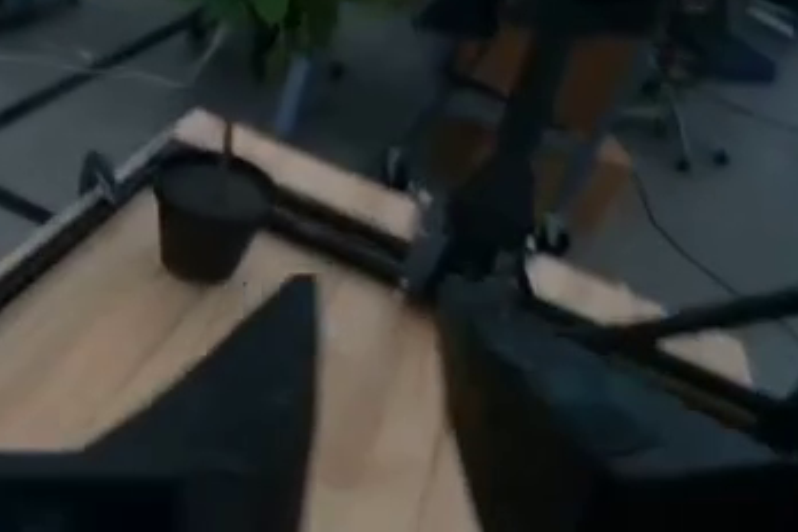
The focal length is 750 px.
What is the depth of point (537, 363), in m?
0.076
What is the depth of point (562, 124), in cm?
257.0
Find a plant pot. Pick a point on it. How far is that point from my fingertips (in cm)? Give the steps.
Where the fingertips would meet: pixel (390, 317), depth: about 11.0 cm
Plant pot: pixel (212, 193), depth: about 71.5 cm
Forward = object depth - fingertip depth = 71.5 - 11.0 = 60.5 cm
Right of the fingertips: about -11.5 cm
Down from the fingertips: about -1.3 cm
Total distance = sqrt(forward^2 + right^2 + down^2) = sqrt(60.5^2 + (-11.5)^2 + (-1.3)^2) = 61.6 cm
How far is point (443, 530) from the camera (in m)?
0.586
